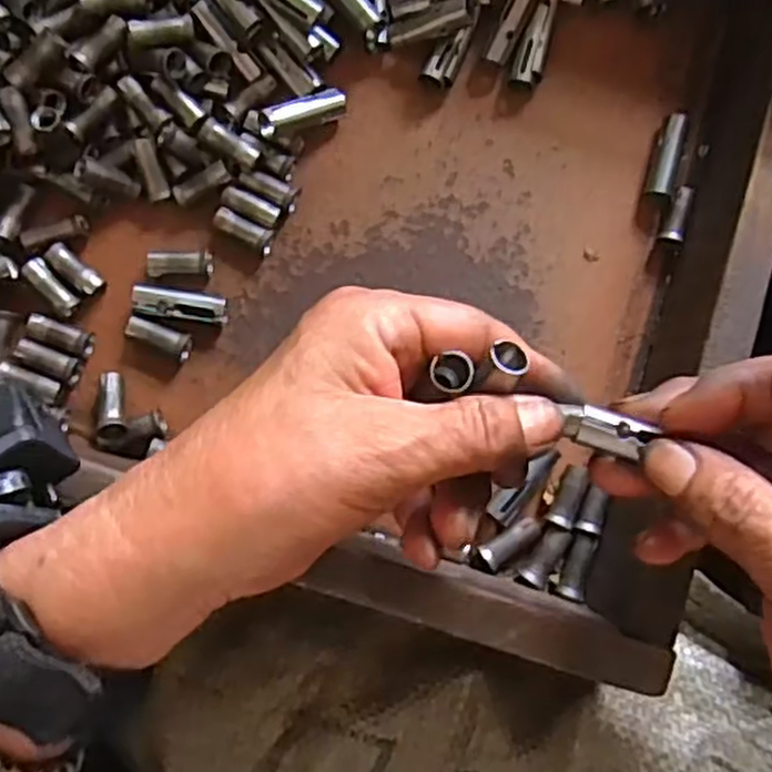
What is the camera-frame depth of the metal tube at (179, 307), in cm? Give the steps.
Edge pixels: (131, 299), (226, 313)
Actual span across the line of sight ≈ 3.8 cm
Span in pixels = √((226 − 131)² + (313 − 299)²) = 96 px
Focal length ≈ 810 px
Distance = focal length × actual span / span in pixels = 810 × 3.8 / 96 = 32.1 cm
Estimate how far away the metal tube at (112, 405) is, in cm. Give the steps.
Edge pixels: (110, 371), (110, 440)
Actual span across the line of sight ≈ 2.7 cm
Span in pixels = 440 − 371 = 69 px
Distance = focal length × actual span / span in pixels = 810 × 2.7 / 69 = 31.7 cm
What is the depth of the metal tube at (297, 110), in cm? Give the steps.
Edge pixels: (259, 126), (346, 100)
Actual span across the line of sight ≈ 3.7 cm
Span in pixels = √((346 − 259)² + (126 − 100)²) = 91 px
Distance = focal length × actual span / span in pixels = 810 × 3.7 / 91 = 32.9 cm
